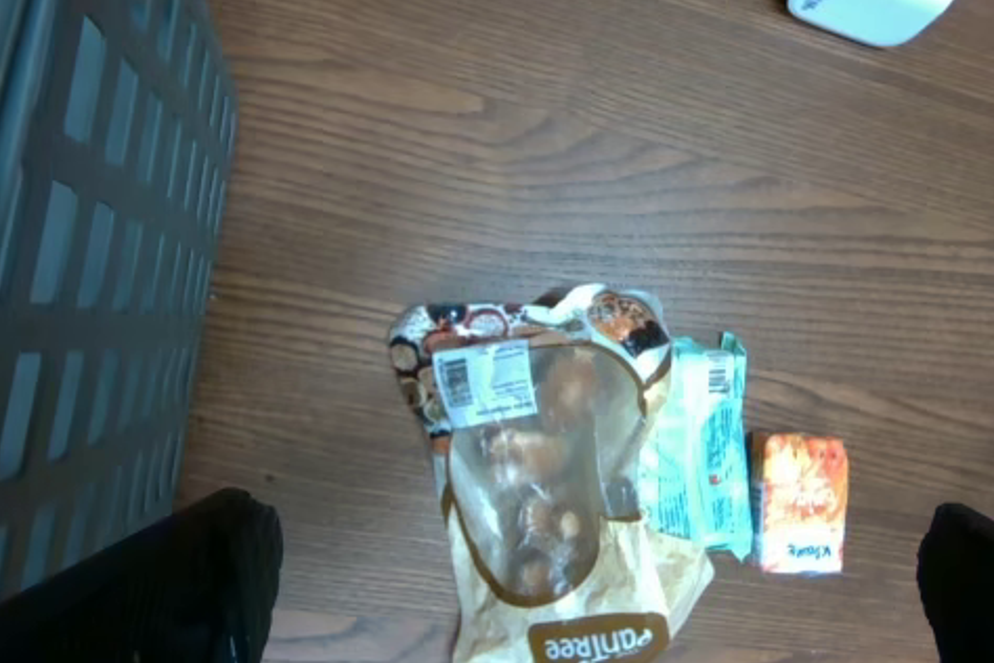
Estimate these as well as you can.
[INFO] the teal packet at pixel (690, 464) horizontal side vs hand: right
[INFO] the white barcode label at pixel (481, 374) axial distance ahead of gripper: 217 mm
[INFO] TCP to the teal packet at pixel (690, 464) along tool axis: 223 mm
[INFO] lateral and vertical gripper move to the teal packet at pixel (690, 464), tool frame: 52 mm right, then 178 mm down
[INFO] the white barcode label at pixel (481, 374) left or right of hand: left
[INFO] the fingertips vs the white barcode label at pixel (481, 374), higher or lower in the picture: lower
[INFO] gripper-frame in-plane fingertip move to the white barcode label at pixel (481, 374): 57 mm left, then 115 mm down
